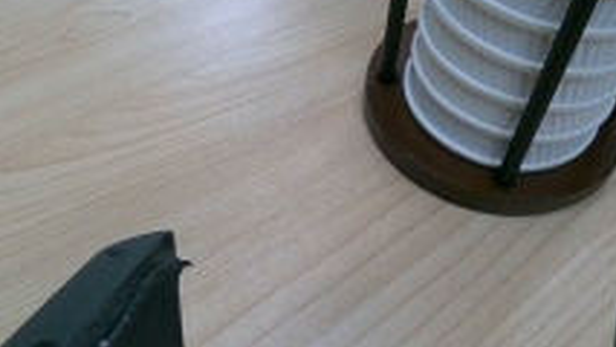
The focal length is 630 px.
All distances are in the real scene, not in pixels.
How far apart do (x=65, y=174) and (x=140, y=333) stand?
158 millimetres

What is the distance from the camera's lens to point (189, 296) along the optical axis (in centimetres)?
19.8

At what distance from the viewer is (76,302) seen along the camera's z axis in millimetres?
76

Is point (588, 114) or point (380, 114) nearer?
point (588, 114)

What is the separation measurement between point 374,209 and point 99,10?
15.5 cm

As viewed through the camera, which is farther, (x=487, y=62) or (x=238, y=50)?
(x=238, y=50)

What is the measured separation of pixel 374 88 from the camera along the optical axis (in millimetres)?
250

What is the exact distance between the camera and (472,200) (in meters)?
0.224

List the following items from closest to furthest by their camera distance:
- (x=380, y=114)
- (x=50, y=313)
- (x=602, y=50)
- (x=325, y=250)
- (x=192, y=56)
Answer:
(x=50, y=313), (x=602, y=50), (x=325, y=250), (x=380, y=114), (x=192, y=56)

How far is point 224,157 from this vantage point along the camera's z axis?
9.28 inches

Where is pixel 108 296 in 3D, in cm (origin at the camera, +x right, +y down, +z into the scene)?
(-2.5, 1.5, 7.7)

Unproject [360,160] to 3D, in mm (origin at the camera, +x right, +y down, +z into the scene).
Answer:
(20, -5, 239)

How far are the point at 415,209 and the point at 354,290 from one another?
42 millimetres

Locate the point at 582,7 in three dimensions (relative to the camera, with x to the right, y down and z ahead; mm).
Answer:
(72, -43, 165)

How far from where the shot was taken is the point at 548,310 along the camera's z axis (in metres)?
0.202

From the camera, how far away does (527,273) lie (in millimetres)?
211

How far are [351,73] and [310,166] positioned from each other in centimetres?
5.5

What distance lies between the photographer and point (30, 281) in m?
0.197

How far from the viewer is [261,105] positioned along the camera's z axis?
25.4 centimetres

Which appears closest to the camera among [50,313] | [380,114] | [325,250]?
[50,313]

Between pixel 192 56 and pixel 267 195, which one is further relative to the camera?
pixel 192 56

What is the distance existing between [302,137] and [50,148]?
9.2 cm

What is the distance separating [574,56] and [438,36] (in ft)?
0.149
